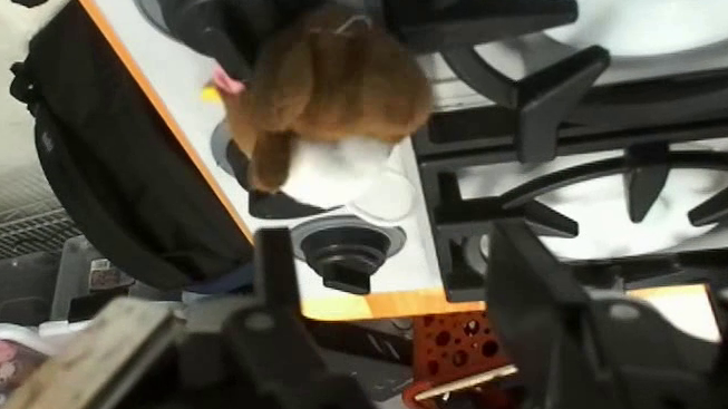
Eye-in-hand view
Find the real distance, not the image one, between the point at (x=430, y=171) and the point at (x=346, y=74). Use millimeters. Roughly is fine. ~96mm.
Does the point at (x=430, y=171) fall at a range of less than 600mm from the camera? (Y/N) Y.
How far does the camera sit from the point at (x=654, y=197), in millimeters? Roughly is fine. ~300mm.
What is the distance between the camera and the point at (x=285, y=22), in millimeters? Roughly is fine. ~213mm.
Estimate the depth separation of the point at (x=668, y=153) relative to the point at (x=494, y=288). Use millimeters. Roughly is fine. ~123mm.
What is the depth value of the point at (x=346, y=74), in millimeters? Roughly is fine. ~197mm.
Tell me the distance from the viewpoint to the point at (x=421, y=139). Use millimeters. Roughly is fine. ~277mm.
